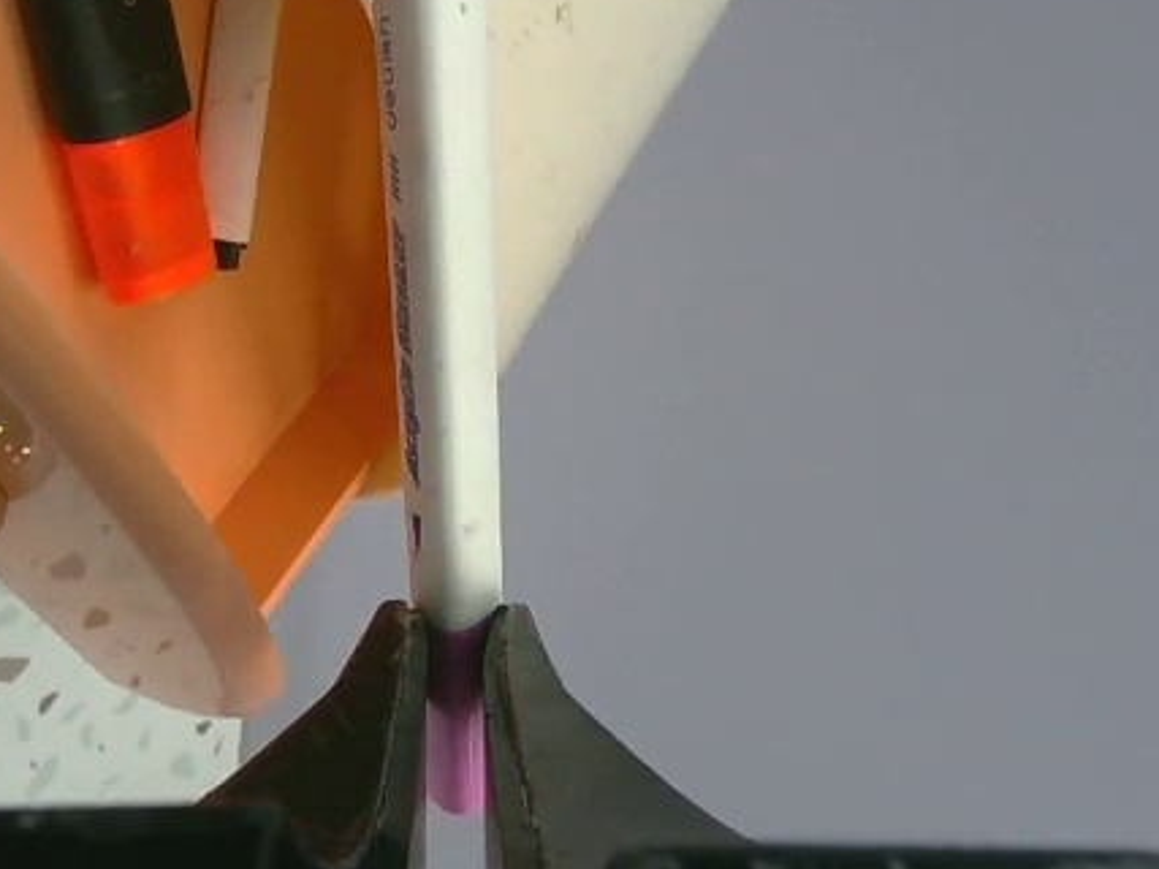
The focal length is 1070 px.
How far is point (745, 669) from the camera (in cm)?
50.0
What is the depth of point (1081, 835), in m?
0.03
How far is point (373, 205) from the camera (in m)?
0.28
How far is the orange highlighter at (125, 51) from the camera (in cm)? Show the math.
Actual span ≈ 2.5 cm
Edges: (35, 72), (178, 39)
Apparent span = √((178 − 35)² + (72 − 39)²) = 147 px
Distance = focal length × actual span ÷ apparent span = 1070 × 2.5 ÷ 147 = 18.2 cm
